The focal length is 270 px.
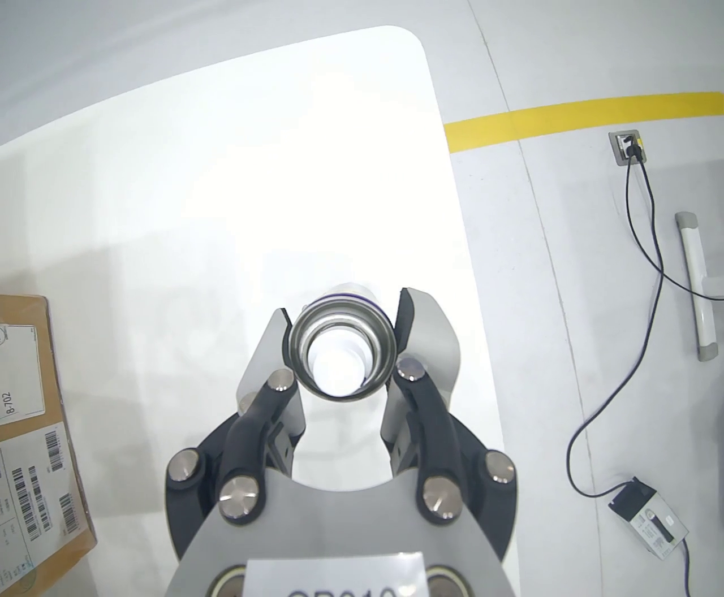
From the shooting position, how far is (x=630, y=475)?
755 millimetres

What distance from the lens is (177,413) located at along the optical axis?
8.43 inches

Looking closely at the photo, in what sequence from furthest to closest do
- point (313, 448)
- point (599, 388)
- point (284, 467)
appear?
1. point (599, 388)
2. point (313, 448)
3. point (284, 467)

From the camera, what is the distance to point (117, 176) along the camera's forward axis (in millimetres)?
220

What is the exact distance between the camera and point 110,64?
0.858m

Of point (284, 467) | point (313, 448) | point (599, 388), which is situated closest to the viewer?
point (284, 467)

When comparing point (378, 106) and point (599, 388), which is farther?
point (599, 388)

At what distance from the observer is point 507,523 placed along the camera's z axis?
61mm

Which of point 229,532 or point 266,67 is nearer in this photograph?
point 229,532

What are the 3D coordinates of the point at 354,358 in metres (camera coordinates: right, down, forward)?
(-0.001, 0.021, 0.091)

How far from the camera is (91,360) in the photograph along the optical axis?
21.7 cm

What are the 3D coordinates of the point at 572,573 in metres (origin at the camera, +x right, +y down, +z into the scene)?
(0.659, 0.853, 0.750)

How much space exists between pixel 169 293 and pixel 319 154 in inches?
6.42

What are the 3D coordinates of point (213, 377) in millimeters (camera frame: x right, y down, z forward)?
(-114, 65, 214)

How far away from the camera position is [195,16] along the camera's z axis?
0.865 metres

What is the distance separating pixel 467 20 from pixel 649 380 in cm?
128.6

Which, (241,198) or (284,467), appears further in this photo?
(241,198)

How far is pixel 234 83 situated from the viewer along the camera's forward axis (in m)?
0.218

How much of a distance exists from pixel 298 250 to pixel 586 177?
3.197 ft

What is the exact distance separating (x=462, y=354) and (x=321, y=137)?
0.203 metres

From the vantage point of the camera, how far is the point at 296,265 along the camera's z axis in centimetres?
21.3

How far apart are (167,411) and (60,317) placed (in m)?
0.127

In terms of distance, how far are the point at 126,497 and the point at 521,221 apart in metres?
0.948
